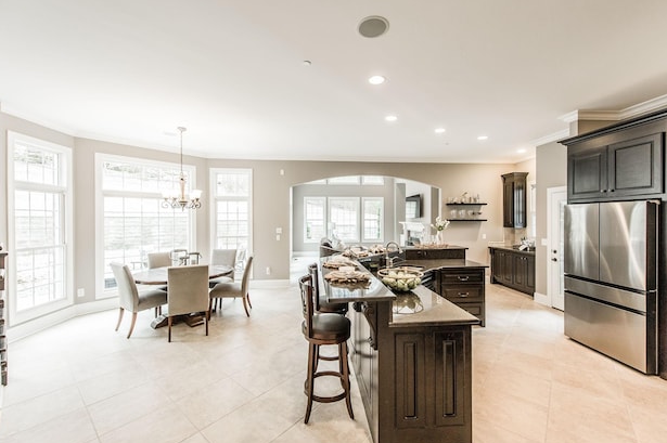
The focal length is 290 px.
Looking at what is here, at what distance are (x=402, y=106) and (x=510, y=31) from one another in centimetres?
153

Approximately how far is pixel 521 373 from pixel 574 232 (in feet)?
5.93

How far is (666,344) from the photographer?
277cm

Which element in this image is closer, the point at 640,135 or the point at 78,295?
the point at 640,135

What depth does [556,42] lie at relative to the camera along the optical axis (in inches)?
86.7

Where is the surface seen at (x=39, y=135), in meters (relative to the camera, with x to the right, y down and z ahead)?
(-4.05, -1.18, 4.12)

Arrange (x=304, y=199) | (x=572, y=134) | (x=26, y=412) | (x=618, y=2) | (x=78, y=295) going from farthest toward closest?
(x=304, y=199) > (x=78, y=295) > (x=572, y=134) > (x=26, y=412) > (x=618, y=2)

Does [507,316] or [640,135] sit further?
[507,316]

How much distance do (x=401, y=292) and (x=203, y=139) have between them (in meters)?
4.32

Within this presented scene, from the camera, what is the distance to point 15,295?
3826 millimetres

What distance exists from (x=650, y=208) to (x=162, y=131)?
243 inches

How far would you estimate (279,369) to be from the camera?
9.92ft

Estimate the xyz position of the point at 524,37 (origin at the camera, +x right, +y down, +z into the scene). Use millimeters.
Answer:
(1405, -1356, 2133)

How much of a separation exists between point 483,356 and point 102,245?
5873mm

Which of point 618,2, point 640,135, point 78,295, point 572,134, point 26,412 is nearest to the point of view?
point 618,2

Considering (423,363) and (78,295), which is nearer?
(423,363)

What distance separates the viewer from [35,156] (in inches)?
164

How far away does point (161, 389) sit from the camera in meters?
2.70

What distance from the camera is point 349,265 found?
2908mm

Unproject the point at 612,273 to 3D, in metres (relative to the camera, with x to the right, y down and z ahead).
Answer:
(2.95, 0.55, 3.06)

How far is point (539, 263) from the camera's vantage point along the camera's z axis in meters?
5.18

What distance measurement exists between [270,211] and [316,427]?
4766mm

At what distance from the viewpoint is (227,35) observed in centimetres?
216
